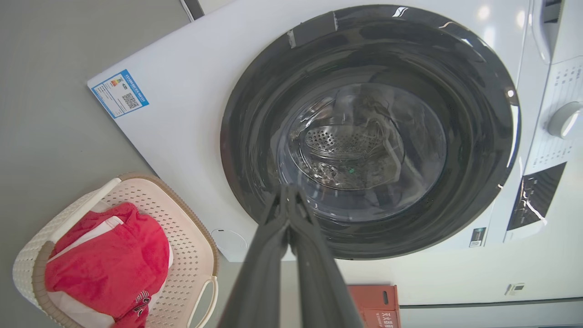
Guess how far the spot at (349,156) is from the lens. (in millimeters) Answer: about 505 mm
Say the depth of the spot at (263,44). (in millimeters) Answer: about 332 mm
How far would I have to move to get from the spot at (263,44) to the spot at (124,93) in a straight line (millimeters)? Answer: about 288 mm
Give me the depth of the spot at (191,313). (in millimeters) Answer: about 498 mm
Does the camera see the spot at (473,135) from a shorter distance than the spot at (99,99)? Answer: yes
